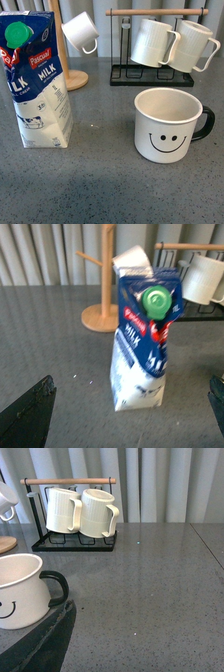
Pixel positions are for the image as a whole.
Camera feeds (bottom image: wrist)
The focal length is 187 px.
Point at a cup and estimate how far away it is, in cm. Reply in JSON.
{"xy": [13, 588], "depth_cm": 23.8}
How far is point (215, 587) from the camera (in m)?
0.36
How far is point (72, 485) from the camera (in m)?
0.52
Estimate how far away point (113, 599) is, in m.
0.34
